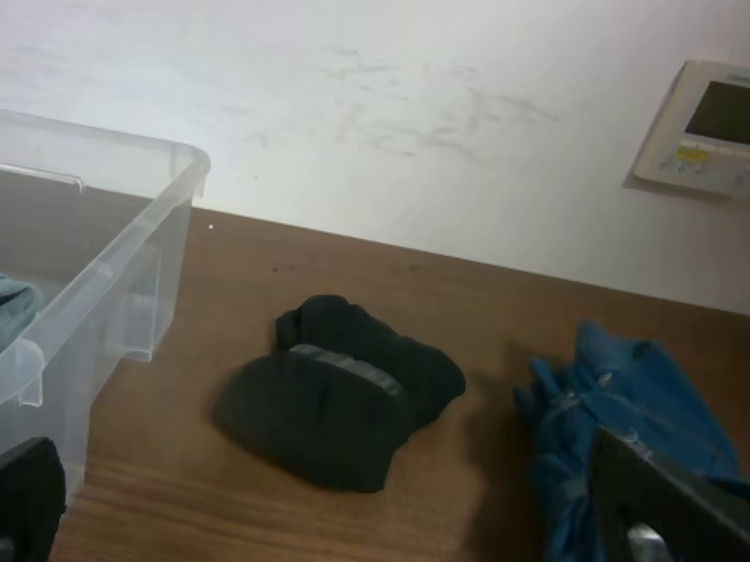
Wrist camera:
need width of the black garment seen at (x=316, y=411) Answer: 10.3 cm
